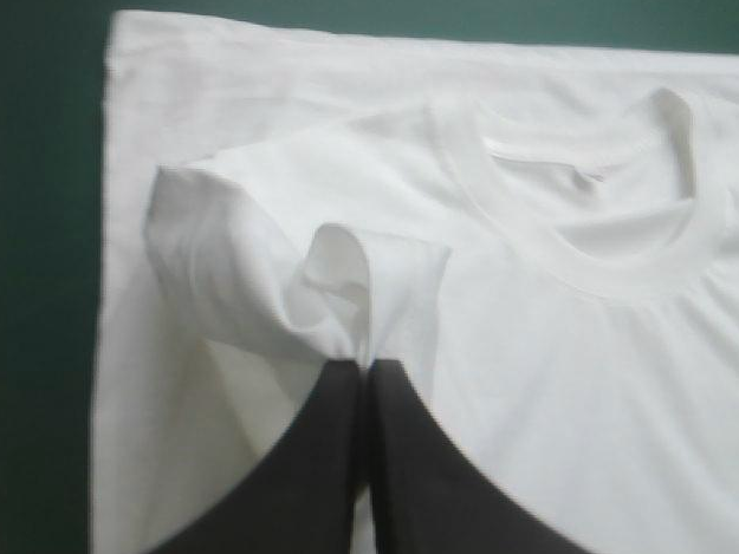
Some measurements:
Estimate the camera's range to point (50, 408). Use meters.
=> Approximately 0.205 m.
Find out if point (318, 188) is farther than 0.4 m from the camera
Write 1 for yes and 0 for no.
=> 0
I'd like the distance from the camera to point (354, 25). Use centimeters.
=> Approximately 30.8 cm.
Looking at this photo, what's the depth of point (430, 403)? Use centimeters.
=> About 24.3 cm from the camera.
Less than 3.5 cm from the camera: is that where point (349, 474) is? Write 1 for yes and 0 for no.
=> 0
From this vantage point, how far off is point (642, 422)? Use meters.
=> That's 0.271 m.
